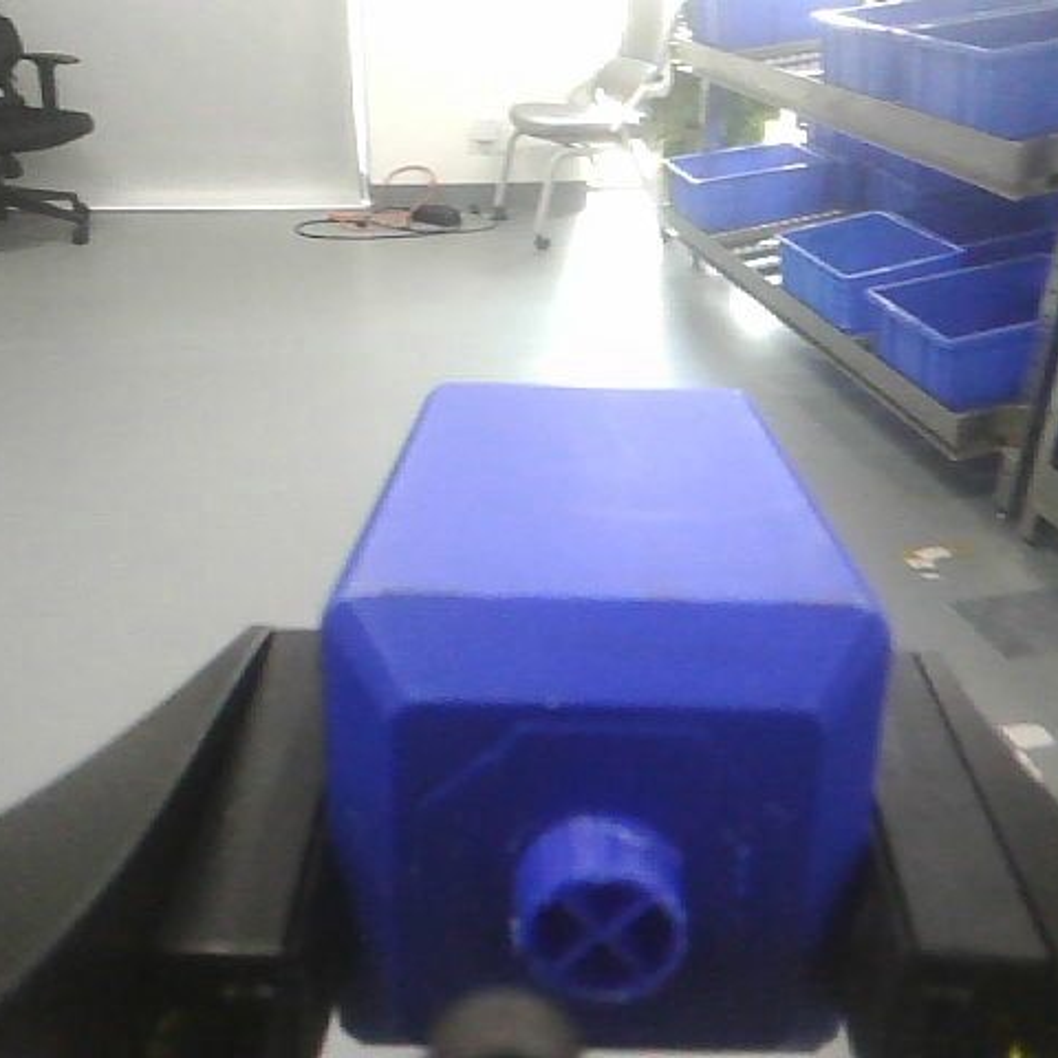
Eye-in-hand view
How wide should I open the fingers to get around the round cross-marked knob at (598, 924)? -> 1.2 centimeters
please estimate depth for the round cross-marked knob at (598, 924) -> 8.0 centimeters
